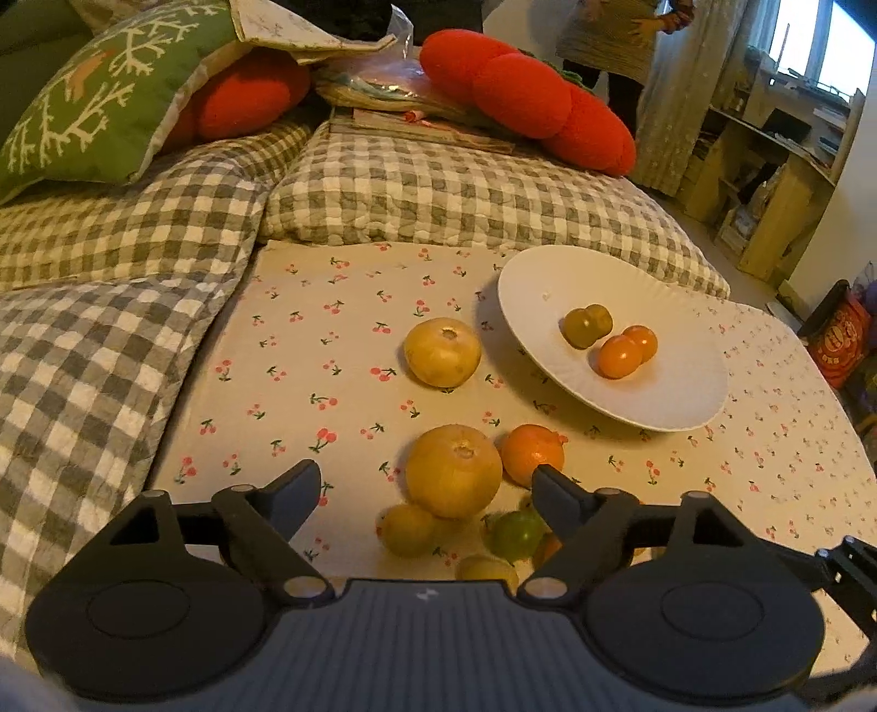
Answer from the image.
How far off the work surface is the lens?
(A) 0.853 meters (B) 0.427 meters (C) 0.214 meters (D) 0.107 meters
(C)
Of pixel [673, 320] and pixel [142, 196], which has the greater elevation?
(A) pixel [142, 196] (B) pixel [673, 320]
(A)
